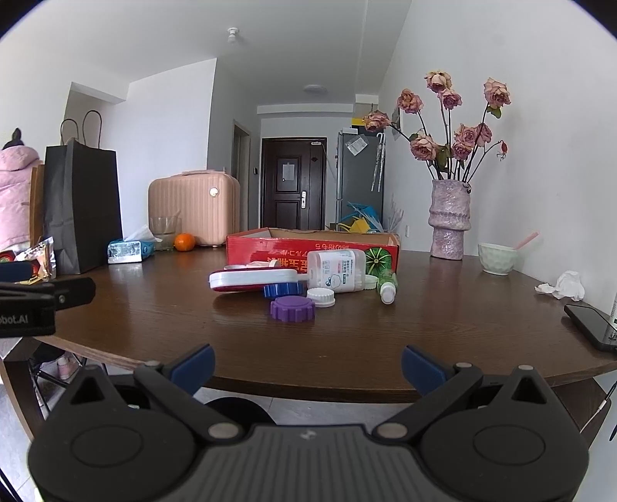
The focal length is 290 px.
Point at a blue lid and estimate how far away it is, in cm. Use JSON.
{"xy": [283, 290], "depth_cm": 37.9}
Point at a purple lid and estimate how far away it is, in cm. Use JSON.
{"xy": [292, 309], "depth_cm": 32.7}
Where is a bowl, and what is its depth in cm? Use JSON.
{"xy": [497, 259], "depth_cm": 59.2}
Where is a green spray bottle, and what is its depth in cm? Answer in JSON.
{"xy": [385, 286], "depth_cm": 39.4}
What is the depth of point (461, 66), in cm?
88.6
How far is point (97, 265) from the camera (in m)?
0.581
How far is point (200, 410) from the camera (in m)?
0.062
